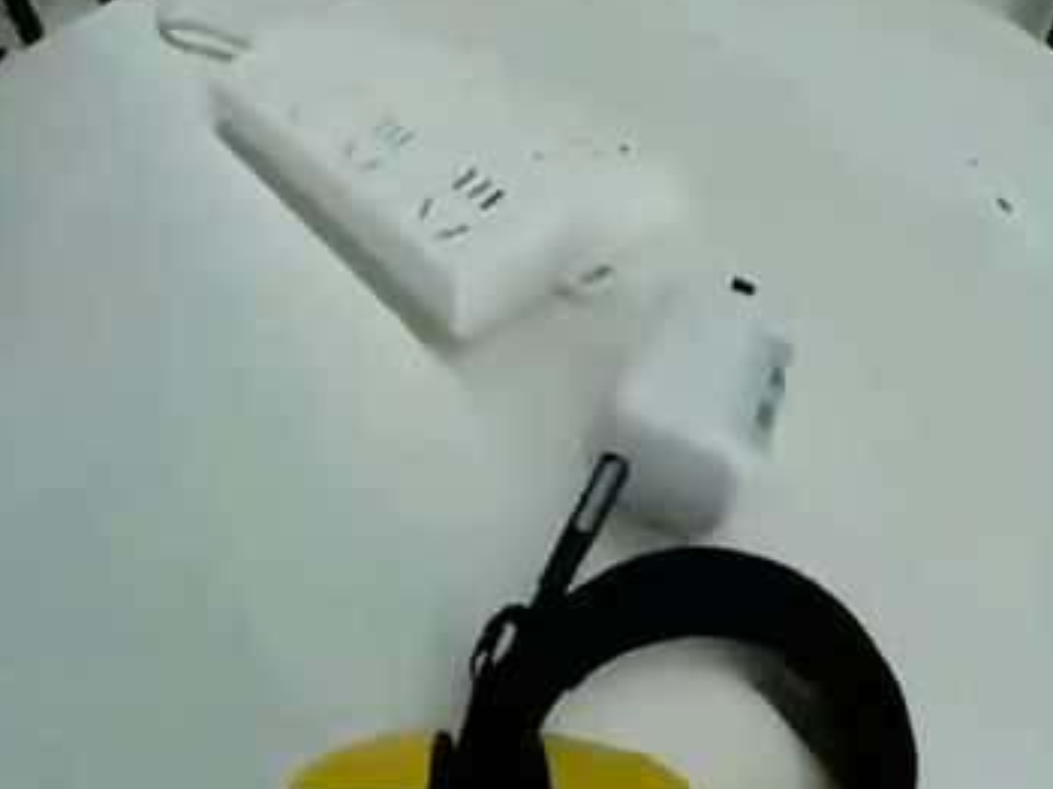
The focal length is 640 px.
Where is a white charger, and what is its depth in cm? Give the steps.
Pixel: (699, 411)
Edges: (622, 374), (768, 447)
Size in the image = √((768 - 622)² + (447 - 374)²) = 163 px
True size ≈ 3.4 cm
Distance from the camera = focal length × true size / size in the image = 640 × 3.4 / 163 = 13.3 cm
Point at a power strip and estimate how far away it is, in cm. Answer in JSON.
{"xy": [440, 188], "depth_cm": 17.1}
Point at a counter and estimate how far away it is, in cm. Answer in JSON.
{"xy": [136, 525], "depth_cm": 15.4}
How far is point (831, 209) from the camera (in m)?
0.206
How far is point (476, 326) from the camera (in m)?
0.174
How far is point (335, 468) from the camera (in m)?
0.160
